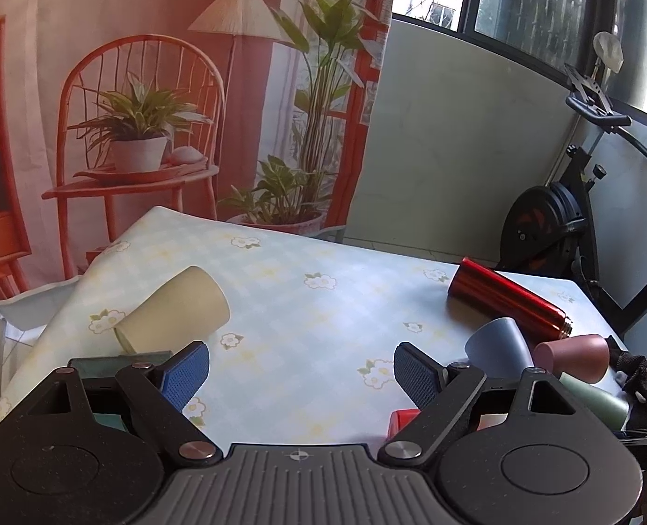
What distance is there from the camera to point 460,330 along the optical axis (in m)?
0.455

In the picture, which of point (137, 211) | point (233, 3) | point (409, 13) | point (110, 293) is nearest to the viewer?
point (110, 293)

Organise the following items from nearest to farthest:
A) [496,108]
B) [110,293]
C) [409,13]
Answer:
[110,293] → [409,13] → [496,108]

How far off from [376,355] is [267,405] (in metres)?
0.143

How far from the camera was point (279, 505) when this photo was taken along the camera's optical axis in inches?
1.80

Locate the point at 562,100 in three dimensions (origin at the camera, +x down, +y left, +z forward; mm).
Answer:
(-750, -1131, 1217)

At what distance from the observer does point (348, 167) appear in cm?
114.2

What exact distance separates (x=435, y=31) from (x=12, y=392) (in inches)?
62.04

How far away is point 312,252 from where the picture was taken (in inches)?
21.59

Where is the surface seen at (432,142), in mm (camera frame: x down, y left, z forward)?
(-509, -469, 1387)

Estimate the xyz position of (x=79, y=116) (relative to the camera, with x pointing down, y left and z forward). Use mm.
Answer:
(-327, 533, 584)

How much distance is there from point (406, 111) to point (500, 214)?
695 mm

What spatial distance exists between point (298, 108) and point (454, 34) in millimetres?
858

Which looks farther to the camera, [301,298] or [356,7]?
[356,7]

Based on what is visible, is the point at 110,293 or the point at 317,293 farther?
the point at 317,293

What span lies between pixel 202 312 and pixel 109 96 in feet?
2.023

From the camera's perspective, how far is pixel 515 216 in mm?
1397

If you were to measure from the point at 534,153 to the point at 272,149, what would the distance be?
4.032 feet

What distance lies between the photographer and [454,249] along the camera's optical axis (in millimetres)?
1678

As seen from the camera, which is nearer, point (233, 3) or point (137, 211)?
point (233, 3)

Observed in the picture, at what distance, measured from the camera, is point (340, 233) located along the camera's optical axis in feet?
4.307

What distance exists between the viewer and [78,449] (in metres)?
0.050

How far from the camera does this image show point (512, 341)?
34.7cm
